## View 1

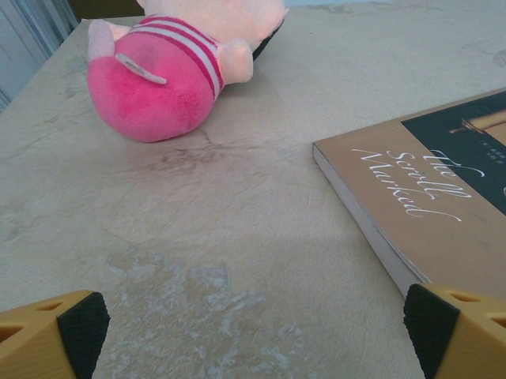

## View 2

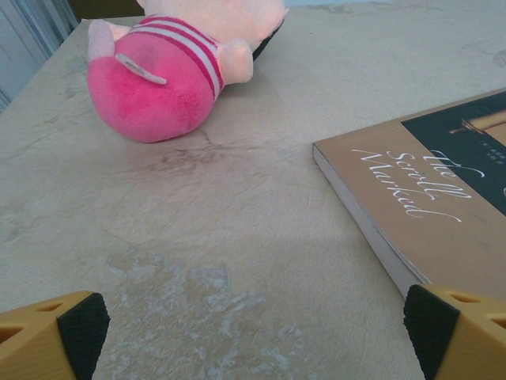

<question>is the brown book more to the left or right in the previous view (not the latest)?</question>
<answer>right</answer>
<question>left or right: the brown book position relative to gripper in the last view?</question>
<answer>right</answer>
